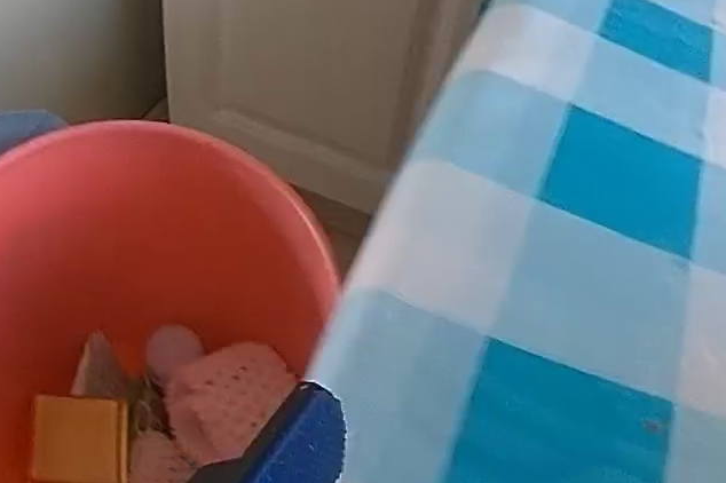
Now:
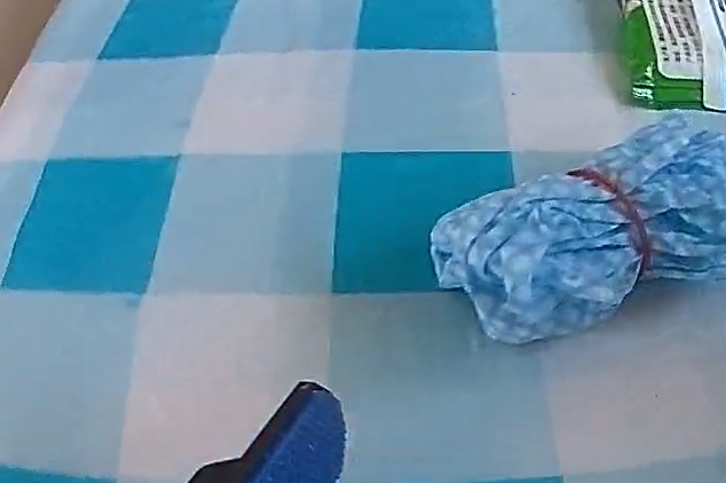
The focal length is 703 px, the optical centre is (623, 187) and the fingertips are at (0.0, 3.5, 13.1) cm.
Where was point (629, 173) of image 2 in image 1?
out of view
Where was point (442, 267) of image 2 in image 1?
out of view
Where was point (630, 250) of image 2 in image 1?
out of view
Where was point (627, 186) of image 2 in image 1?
out of view
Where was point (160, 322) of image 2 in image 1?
[706, 288]
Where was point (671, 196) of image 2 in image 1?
out of view
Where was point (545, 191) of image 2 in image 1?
out of view
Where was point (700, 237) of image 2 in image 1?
out of view
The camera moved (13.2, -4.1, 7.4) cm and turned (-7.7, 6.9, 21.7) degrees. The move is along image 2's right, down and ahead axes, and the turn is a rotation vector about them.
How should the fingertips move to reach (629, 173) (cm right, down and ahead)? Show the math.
Match in image 1: out of view, so can't triangulate
Depth ≈ 18.6 cm
Right of the camera = (x - centre x) * depth / focal length = (629 - 623) * 18.6 / 703 = 0.2 cm
Down from the camera = (y - centre y) * depth / focal length = (173 - 187) * 18.6 / 703 = -0.4 cm
From the fingertips = (right, down, depth) - fingertips = (0.2, -0.4, 18.6) - (0.0, 3.5, 13.1) = (0.2, -3.9, 5.5) cm
Would the fingertips close on that exact spot? no
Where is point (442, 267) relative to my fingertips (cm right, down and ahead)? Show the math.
Match in image 1: out of view, so can't triangulate
Depth ≈ 17.6 cm
Right of the camera ≈ -4.7 cm
Down from the camera ≈ 2.1 cm
From the fingertips = (right, down, depth) - fingertips = (-4.7, 2.1, 17.6) - (0.0, 3.5, 13.1) = (-4.7, -1.4, 4.5) cm
Would the fingertips close on that exact spot? no
